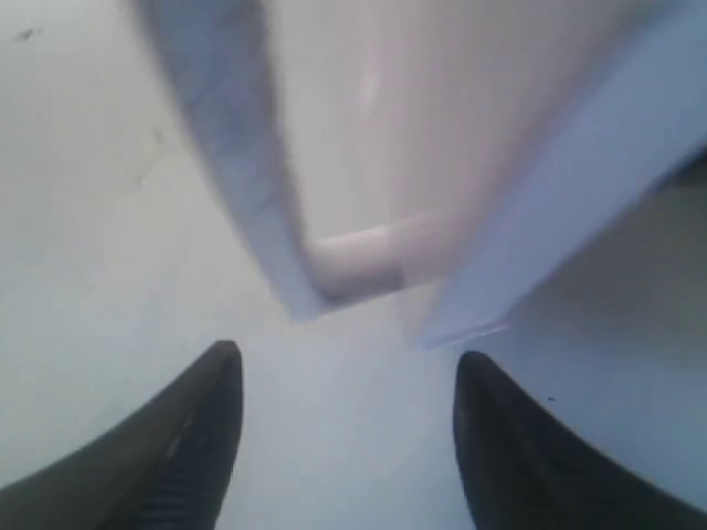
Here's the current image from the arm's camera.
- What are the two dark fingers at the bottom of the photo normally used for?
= Gripping and holding objects
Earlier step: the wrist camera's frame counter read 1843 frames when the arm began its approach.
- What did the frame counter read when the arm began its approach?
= 1843 frames
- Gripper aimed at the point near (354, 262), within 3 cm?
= yes
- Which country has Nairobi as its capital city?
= Nairobi is the capital city of Kenya.
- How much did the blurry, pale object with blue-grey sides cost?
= The photo doesn't show what it cost, so I can't tell.
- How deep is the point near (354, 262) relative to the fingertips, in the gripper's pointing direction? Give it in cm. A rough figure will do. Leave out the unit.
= 10
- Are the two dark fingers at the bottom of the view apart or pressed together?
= Apart
